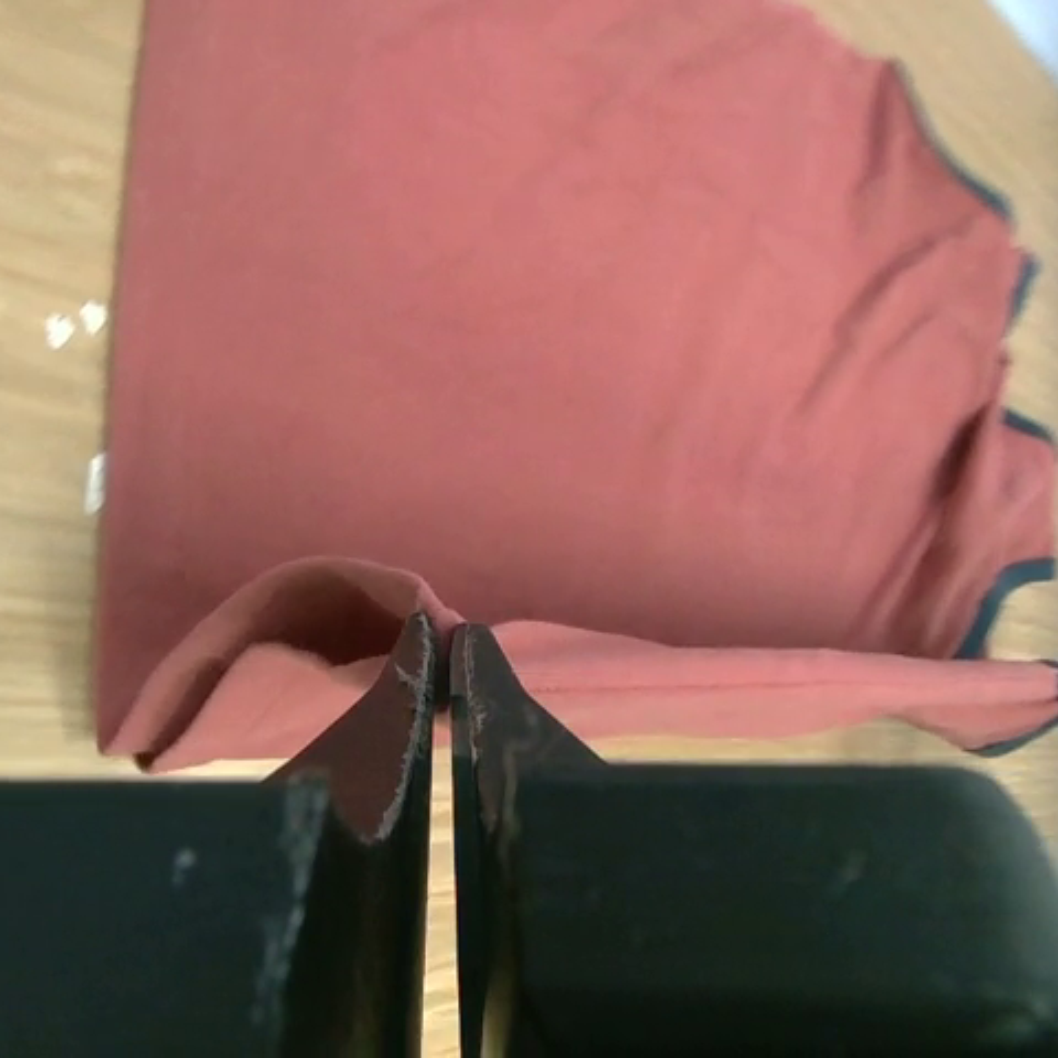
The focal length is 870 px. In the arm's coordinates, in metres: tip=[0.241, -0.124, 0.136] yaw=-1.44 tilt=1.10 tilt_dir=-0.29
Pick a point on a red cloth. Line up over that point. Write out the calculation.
Red cloth: at (587, 314)
Where the gripper would land: (205, 624)
Error right in the picture ≈ 0.166 m
Error up in the picture ≈ 0.123 m
Picture right, in the arm's axes = (cos(yaw), sin(yaw)) = (cos(-1.44), sin(-1.44)) = (0.130, -0.991)
Picture up, in the arm's axes = (-sin(yaw), cos(yaw)) = (0.991, 0.130)
Move = error right × picture right + error up × picture up = 0.166 × (0.130, -0.991) + 0.123 × (0.991, 0.130) = (0.143, -0.149) m
New position = tip + move = (0.241, -0.124) + (0.143, -0.149) = (0.384, -0.273) m
Length of the move = √(0.143² + (-0.149)²) = 0.207 m
Lined up before moving (within 0.02 m)? 0.207 ≥ 0.02, so no
